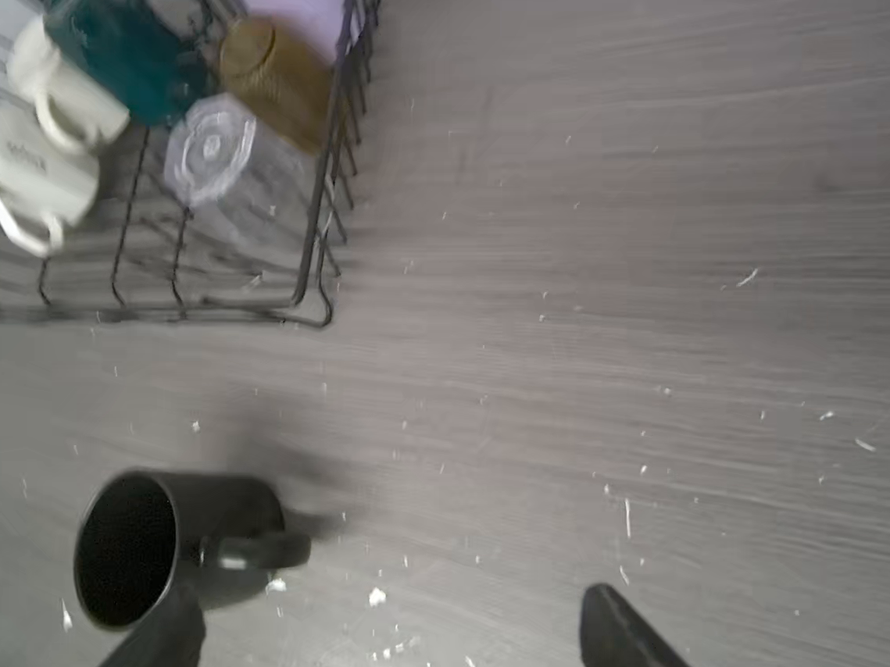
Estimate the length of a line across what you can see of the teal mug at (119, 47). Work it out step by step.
Actual span ≈ 7.1 cm
Edge pixels: (90, 77), (155, 12)
Span in pixels = sqrt((155 - 90)^2 + (77 - 12)^2) = 92 px
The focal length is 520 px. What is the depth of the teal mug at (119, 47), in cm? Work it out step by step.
Distance from the camera = focal length * actual span / span in pixels = 520 * 7.1 / 92 = 40.1 cm
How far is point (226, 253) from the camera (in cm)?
45.3
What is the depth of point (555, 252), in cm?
33.0
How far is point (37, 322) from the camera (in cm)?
54.6
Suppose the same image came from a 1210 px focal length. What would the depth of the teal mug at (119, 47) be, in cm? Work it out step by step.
Distance from the camera = focal length * actual span / span in pixels = 1210 * 7.1 / 92 = 93.4 cm
